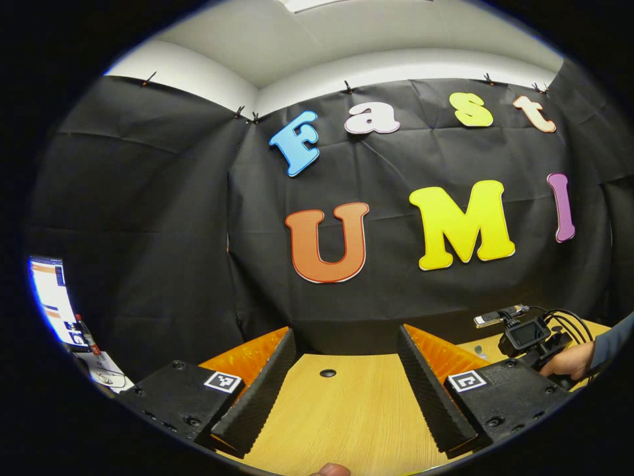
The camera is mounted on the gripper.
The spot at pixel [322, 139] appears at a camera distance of 765 millimetres.
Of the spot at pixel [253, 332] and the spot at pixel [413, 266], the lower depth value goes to the spot at pixel [413, 266].
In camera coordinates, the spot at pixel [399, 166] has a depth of 654 millimetres.
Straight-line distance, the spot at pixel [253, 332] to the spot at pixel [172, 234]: 478 millimetres.
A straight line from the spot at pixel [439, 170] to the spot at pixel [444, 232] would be 249 millimetres long.
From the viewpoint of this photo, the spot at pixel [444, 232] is 566 millimetres away.
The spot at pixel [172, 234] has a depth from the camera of 561 millimetres.
